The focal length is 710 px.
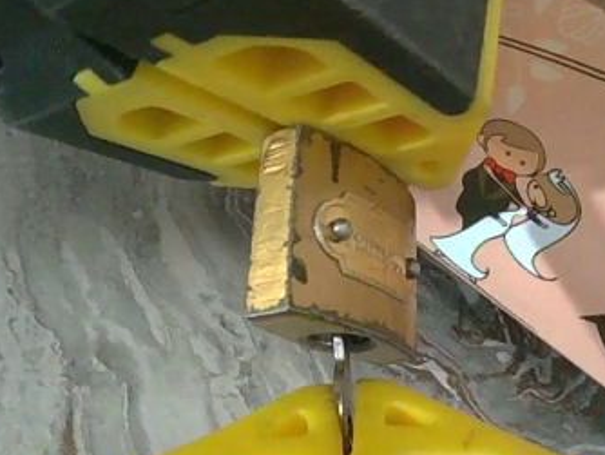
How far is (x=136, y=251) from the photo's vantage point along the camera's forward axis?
0.564ft

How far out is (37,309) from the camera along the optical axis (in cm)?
15.6

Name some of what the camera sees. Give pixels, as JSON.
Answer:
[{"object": "small brass padlock", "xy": [330, 245]}, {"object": "thin grey key", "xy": [341, 368]}]

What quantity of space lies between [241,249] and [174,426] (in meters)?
0.048

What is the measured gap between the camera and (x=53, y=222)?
169mm

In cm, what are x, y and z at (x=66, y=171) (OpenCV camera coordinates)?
(-5.8, -1.4, 17.8)

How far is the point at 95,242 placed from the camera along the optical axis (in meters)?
0.169

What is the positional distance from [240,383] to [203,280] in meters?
0.027

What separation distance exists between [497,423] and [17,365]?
4.38 inches

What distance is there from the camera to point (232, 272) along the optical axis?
0.177 metres

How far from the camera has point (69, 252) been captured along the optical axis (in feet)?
0.544

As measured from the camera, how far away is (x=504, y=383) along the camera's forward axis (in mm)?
185

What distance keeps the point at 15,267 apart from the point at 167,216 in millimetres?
37

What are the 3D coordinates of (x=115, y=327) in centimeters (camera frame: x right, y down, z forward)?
(-4.1, 2.1, 15.9)

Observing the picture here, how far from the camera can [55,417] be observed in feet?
0.476
